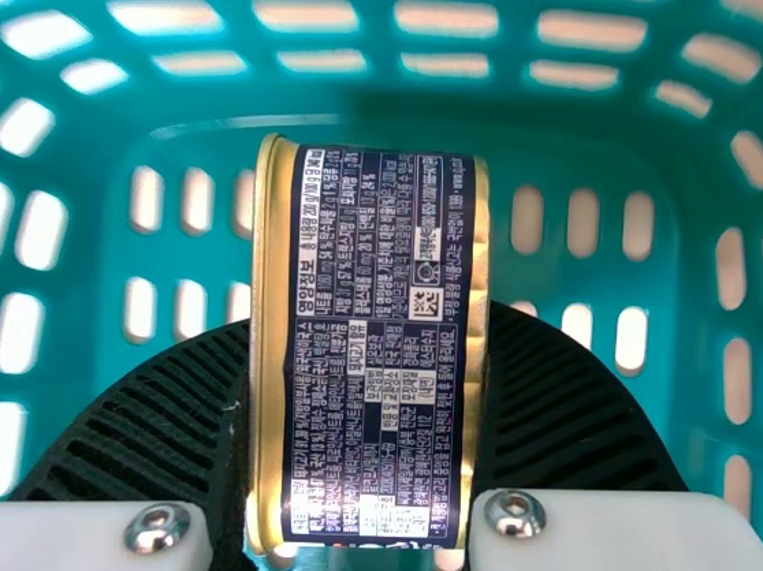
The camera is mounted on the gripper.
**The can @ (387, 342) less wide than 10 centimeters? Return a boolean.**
True

